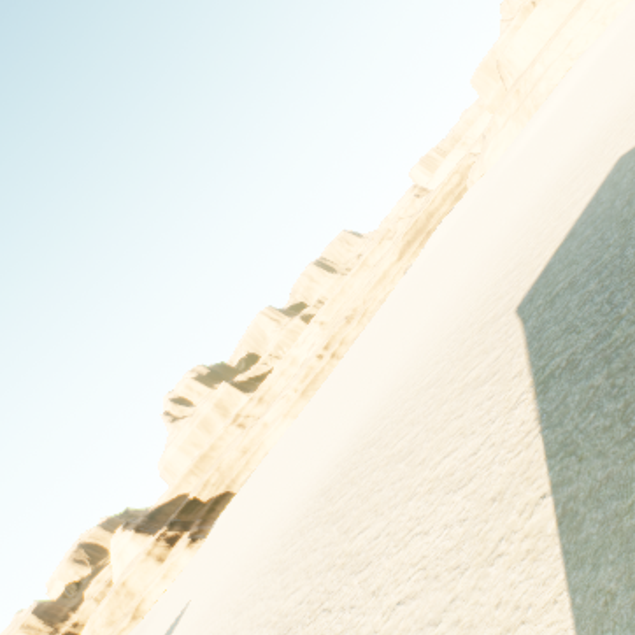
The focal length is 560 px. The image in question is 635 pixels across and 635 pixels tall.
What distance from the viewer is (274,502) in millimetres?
37483

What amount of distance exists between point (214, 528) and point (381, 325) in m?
32.9

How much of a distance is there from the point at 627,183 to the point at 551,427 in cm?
891

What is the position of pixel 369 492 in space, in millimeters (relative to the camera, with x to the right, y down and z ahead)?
(1717, 5137, 17243)

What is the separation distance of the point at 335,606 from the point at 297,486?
2002 centimetres

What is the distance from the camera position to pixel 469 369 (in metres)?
16.2

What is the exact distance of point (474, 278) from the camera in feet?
88.4

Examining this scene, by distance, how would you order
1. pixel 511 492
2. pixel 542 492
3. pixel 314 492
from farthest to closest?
pixel 314 492
pixel 511 492
pixel 542 492

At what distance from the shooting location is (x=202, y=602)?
1387 inches

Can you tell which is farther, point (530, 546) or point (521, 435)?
point (521, 435)

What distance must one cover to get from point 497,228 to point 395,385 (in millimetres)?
12249

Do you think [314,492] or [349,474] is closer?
[349,474]

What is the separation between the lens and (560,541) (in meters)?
6.81

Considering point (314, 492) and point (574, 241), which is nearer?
point (574, 241)

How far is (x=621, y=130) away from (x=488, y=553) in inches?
697

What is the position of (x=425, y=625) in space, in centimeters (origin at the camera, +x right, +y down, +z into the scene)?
(171, 458, 869)

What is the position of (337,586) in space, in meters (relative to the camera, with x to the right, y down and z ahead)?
(0.64, 6.27, 13.92)

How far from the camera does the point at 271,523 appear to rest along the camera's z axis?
3215cm

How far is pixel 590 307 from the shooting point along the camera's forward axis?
10767 mm

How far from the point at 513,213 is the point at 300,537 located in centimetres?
2015

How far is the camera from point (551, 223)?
19.4 metres

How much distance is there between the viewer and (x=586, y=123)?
1122 inches

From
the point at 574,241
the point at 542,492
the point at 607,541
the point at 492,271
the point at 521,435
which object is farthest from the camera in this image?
the point at 492,271
